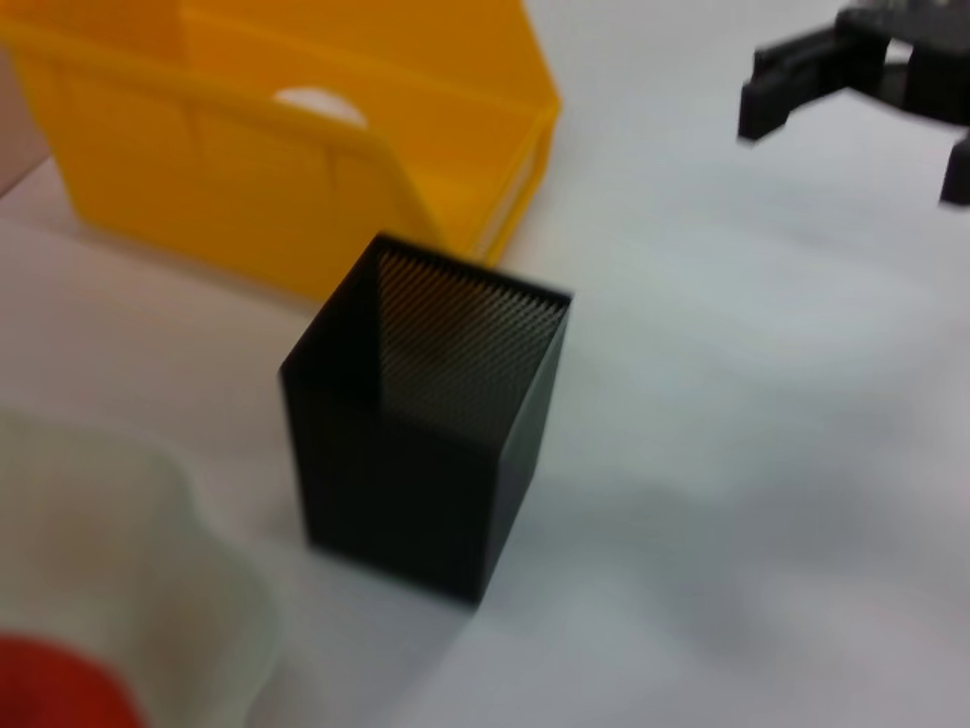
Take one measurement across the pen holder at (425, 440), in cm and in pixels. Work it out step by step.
Physical size ≈ 11.8 cm
Opposite edges: (361, 563), (458, 261)
Apparent size = √((458 - 361)² + (563 - 261)²) = 317 px
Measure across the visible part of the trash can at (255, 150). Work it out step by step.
Physical size ≈ 23.4 cm
Opposite edges: (52, 150), (550, 150)
Apparent size = 550 - 52 = 498 px
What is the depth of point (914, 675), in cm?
34.6
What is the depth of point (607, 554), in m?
0.37
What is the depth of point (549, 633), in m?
0.34
